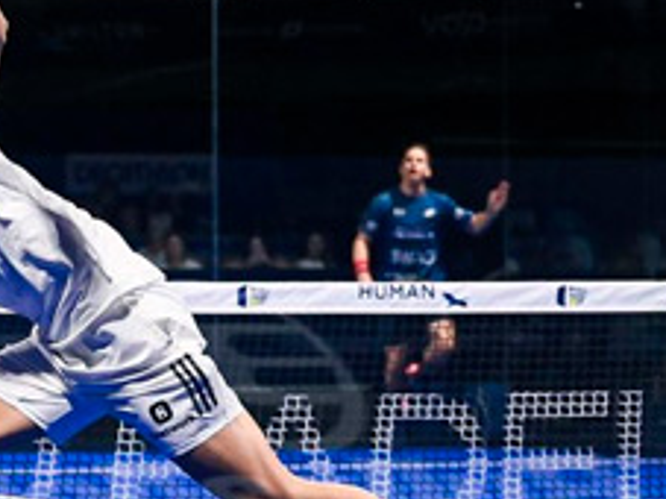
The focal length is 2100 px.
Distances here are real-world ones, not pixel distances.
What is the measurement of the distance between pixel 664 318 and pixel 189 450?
8298mm

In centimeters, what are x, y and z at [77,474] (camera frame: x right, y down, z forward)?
(-147, 130, 1206)

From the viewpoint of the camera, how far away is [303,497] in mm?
5691

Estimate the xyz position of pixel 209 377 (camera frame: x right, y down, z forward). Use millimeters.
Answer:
(-334, 347, 5704)

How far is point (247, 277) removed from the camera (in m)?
14.7

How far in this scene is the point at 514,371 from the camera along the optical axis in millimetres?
13914

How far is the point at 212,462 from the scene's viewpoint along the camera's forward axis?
569 centimetres

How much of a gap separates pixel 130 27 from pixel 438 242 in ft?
10.3

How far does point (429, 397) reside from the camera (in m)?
13.5

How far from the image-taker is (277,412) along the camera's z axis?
43.4ft

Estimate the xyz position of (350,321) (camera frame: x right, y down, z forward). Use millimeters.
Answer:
(114, 481, 14159)

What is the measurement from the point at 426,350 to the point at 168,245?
101 inches

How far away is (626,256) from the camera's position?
601 inches

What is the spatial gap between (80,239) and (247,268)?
360 inches

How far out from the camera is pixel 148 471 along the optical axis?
11941 mm

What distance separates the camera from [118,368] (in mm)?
5665

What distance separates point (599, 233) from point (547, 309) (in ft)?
20.7
